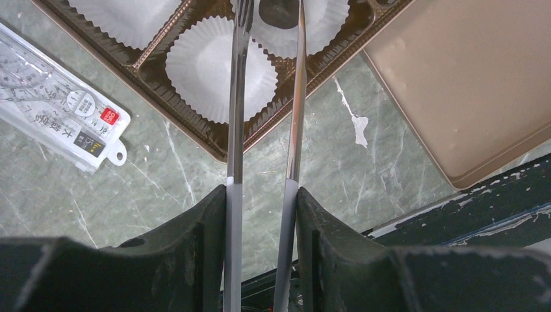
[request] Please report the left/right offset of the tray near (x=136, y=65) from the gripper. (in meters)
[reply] 0.094 meters left
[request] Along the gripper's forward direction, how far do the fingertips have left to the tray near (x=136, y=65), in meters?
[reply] About 0.096 meters
